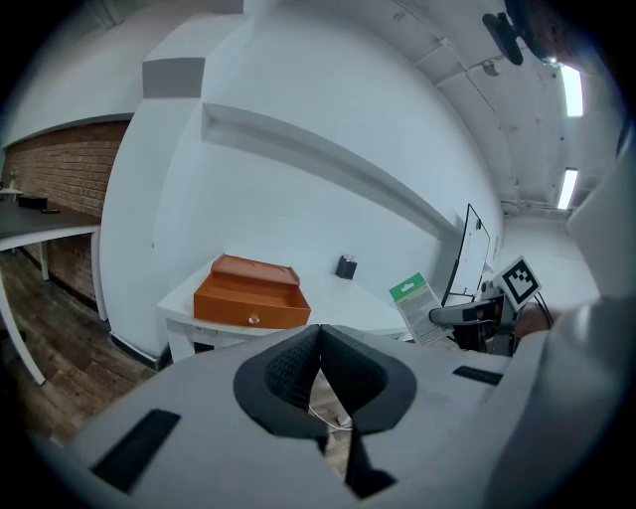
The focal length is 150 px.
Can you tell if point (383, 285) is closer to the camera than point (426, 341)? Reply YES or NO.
NO.
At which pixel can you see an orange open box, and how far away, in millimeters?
(252, 293), 306 mm
